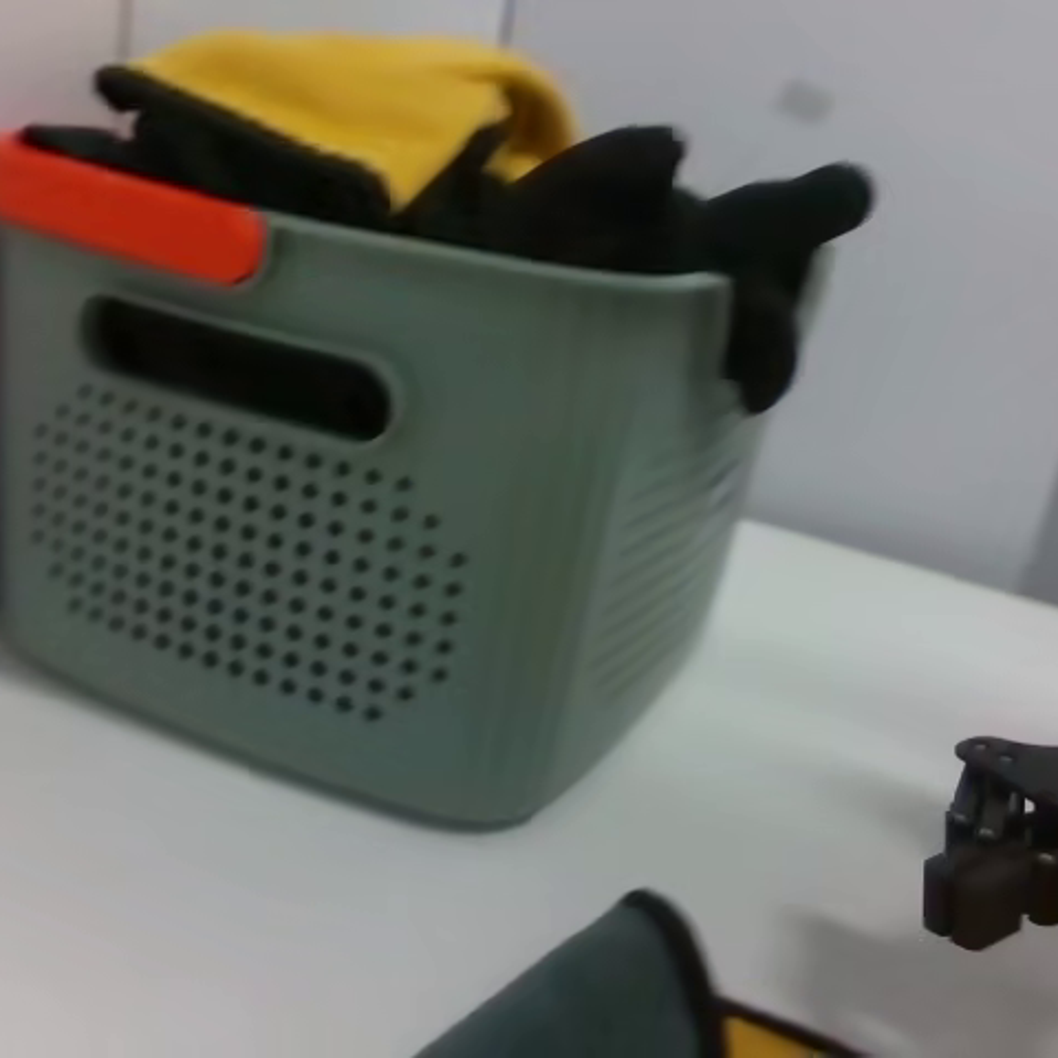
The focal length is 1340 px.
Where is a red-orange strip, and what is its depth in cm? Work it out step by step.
Pixel: (157, 225)
Edges: (108, 252), (131, 176)
Apparent size = √((131 − 108)² + (252 − 176)²) = 79 px
Actual size ≈ 2.5 cm
Depth = focal length × actual size / apparent size = 1340 × 2.5 / 79 = 42.4 cm
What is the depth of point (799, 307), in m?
0.585
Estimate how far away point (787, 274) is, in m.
0.574
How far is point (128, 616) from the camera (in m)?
0.476
